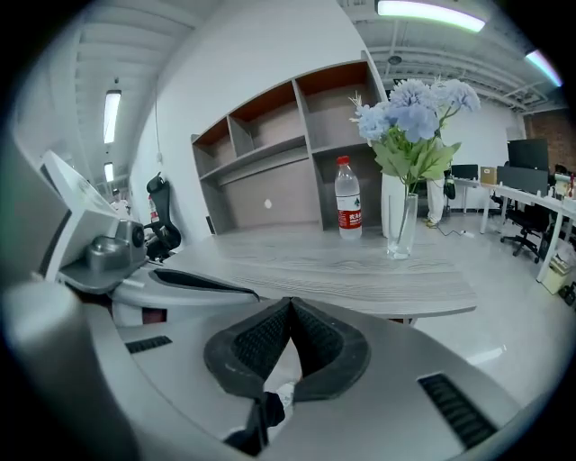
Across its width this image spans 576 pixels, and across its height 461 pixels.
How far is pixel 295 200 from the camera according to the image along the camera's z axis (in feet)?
2.052

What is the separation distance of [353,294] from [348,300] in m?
0.013

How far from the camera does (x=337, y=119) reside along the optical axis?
419 millimetres

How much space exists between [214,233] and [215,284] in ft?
2.568

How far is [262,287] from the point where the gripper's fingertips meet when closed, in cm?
16.7

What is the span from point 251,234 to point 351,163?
51.9 centimetres

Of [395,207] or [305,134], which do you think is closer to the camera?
[395,207]

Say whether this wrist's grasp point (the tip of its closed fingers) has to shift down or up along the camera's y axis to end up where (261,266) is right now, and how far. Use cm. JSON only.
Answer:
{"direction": "down", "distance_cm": 3.6}

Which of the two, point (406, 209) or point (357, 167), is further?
point (357, 167)

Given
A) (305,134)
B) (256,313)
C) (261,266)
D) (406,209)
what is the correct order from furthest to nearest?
(305,134), (261,266), (406,209), (256,313)

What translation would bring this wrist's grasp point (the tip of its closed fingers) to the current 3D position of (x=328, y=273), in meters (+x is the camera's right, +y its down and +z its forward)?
(0.083, 0.031, 0.151)

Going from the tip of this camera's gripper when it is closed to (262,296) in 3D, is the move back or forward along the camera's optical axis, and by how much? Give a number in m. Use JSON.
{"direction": "forward", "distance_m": 0.125}

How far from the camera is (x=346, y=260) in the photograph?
0.924ft

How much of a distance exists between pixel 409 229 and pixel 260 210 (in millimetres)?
653

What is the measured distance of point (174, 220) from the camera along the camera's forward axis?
1.332 metres

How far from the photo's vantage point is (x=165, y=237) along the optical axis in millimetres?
1038

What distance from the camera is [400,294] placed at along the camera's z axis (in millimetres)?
162

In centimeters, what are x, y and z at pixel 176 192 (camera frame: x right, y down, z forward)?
(-114.4, -39.5, 112.5)

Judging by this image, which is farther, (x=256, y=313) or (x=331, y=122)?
(x=331, y=122)

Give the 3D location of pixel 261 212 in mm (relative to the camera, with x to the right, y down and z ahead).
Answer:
(-154, -99, 732)

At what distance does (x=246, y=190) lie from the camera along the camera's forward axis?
714 mm

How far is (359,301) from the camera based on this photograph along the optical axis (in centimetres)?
17.8

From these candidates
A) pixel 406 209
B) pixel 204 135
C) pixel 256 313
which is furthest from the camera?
pixel 204 135

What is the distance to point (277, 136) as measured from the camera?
0.541m

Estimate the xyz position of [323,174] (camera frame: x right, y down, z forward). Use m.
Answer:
(0.140, -0.234, 0.528)

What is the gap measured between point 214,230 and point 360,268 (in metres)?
0.766

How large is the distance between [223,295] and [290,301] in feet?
0.167
